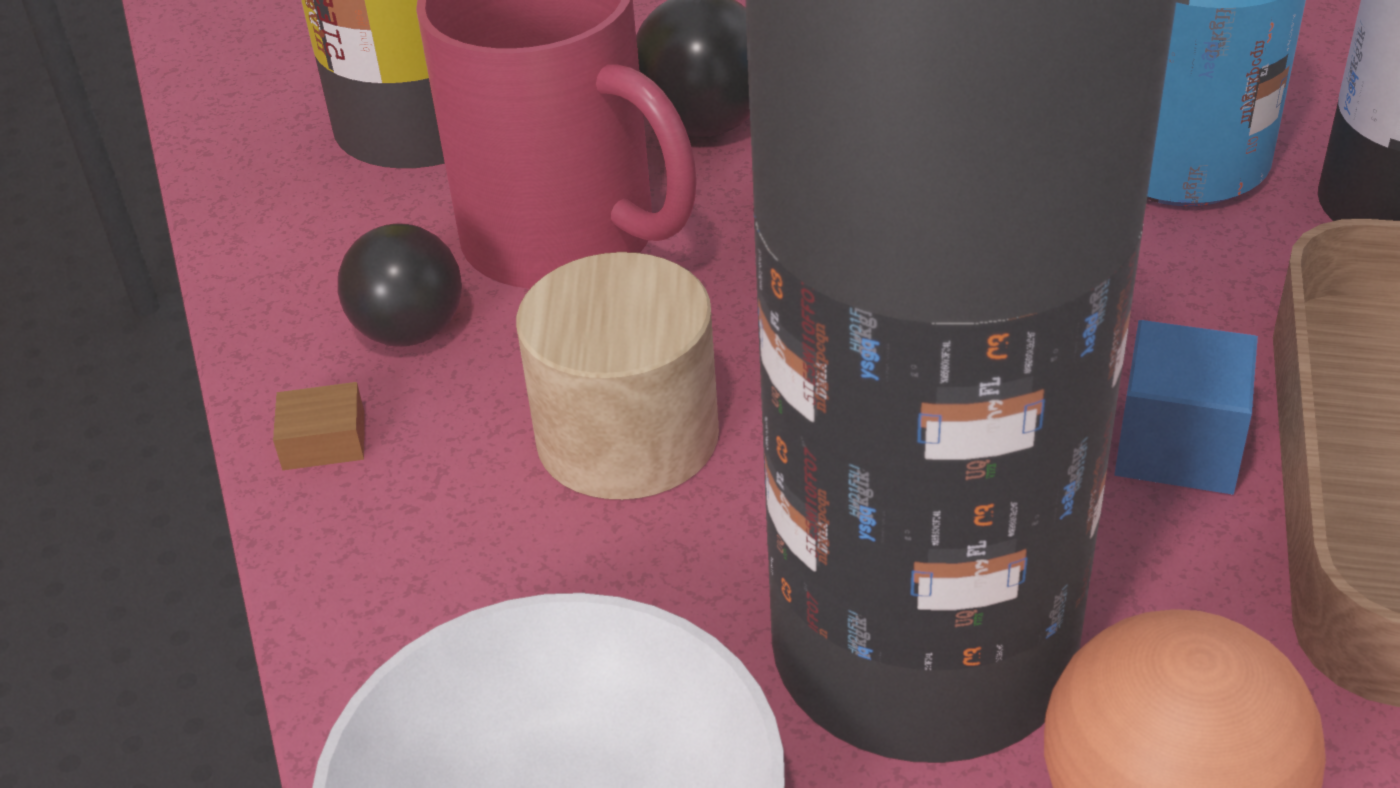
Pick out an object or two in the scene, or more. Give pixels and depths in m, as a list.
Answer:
- ball (699,62): 0.648 m

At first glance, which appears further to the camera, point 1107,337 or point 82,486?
point 82,486

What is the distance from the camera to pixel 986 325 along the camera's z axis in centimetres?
35.6

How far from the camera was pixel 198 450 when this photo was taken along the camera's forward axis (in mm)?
1634

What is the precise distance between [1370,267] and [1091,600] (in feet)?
0.57

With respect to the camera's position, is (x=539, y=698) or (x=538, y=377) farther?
(x=538, y=377)

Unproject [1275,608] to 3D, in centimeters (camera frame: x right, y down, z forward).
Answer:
(16.7, 6.2, 49.3)

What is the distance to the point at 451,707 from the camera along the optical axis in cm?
46.4

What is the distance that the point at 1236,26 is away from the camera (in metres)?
0.58

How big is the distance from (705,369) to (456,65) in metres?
0.14

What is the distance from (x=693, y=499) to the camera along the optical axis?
538mm

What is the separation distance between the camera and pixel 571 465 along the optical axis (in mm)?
535

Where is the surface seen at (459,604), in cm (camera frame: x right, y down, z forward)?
(-7.2, 6.3, 51.1)

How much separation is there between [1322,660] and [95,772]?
1.13 m

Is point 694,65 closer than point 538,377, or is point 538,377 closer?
point 538,377

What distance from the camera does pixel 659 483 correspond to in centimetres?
53.7

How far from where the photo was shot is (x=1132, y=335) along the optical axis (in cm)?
58.5

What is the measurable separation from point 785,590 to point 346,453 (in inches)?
7.00
